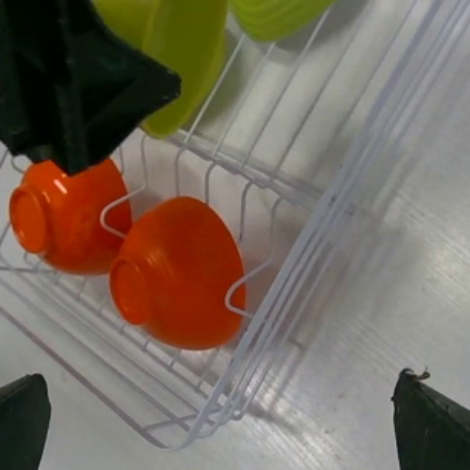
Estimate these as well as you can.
<question>Pretend the robot grabs the bowl @ (177, 266) and brings it to the dish rack @ (294, 134). Does the gripper carry it left or right in the frame?
(A) left
(B) right</question>
<answer>(B) right</answer>
<question>Is the width of the bowl @ (177, 266) small enough for fingers that open to 140 mm?
(A) No
(B) Yes</question>
<answer>(B) Yes</answer>
<question>For moving the dish rack @ (294, 134) to the bowl @ (177, 266), state the direction in the image: up or down.
(A) up
(B) down</question>
<answer>(B) down</answer>
